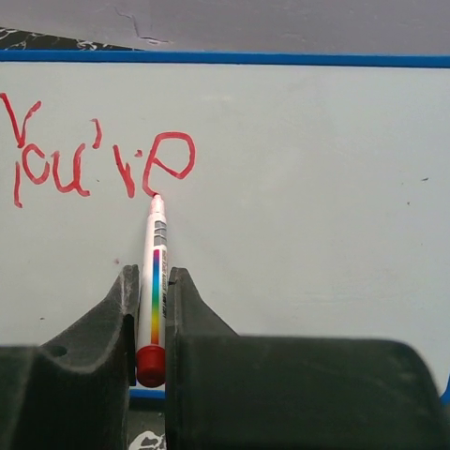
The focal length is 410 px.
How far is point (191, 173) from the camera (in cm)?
22.8
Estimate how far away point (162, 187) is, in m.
0.231
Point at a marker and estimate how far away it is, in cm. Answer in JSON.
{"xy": [154, 266], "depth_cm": 15.5}
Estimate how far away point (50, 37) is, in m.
0.645
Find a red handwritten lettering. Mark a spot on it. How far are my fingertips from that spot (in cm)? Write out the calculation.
Where the fingertips would meet: at (157, 277), depth ~ 14.9 cm
Red handwritten lettering: at (171, 135), depth ~ 22.2 cm
Forward = object depth - fingertip depth = 22.2 - 14.9 = 7.3 cm
Right of the fingertips ~ 0.4 cm
Down from the fingertips ~ -6.9 cm
Total distance = sqrt(forward**2 + right**2 + down**2) = sqrt(7.3**2 + 0.4**2 + (-6.9)**2) = 10.1 cm
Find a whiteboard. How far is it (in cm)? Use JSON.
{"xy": [322, 161], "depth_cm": 22.2}
